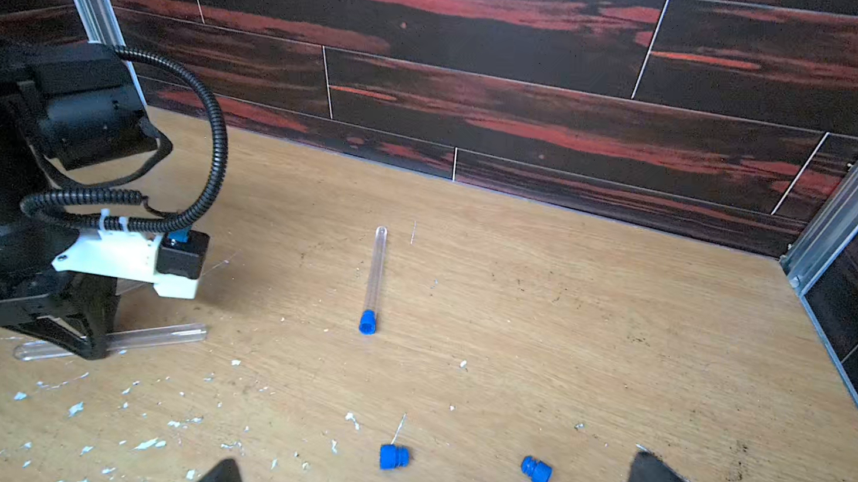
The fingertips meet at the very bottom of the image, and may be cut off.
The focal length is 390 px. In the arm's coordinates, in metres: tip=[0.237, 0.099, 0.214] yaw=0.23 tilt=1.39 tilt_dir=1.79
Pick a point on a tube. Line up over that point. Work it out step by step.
Tube: at (375, 269)
Going straight down, the gripper lands: below the picture
Offset right in the picture ≈ -0.049 m
Offset up in the picture ≈ 0.309 m
Picture right, in the arm's axes = (cos(yaw), sin(yaw)) = (cos(0.23), sin(0.23)) = (0.974, 0.228)
Picture up, in the arm's axes = (-sin(yaw), cos(yaw)) = (-0.228, 0.974)
Move = offset right × picture right + offset up × picture up = -0.049 × (0.974, 0.228) + 0.309 × (-0.228, 0.974) = (-0.118, 0.290) m
Target = tip + move = (0.237, 0.099) + (-0.118, 0.290) = (0.119, 0.389) m
Length of the move = √((-0.118)² + 0.290²) = 0.313 m
Lined up to begin with (within 0.02 m)? 0.313 ≥ 0.02, so no
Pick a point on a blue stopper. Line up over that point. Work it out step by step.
Blue stopper: at (366, 323)
Going straight down, the gripper lands: below the picture
Offset right in the picture ≈ -0.047 m
Offset up in the picture ≈ 0.220 m
Picture right, in the arm's axes = (cos(yaw), sin(yaw)) = (cos(0.23), sin(0.23)) = (0.974, 0.228)
Picture up, in the arm's axes = (-sin(yaw), cos(yaw)) = (-0.228, 0.974)
Move = offset right × picture right + offset up × picture up = -0.047 × (0.974, 0.228) + 0.220 × (-0.228, 0.974) = (-0.096, 0.204) m
Target = tip + move = (0.237, 0.099) + (-0.096, 0.204) = (0.141, 0.303) m
Length of the move = √((-0.096)² + 0.204²) = 0.225 m
Lined up to begin with (within 0.02 m)? 0.225 ≥ 0.02, so no
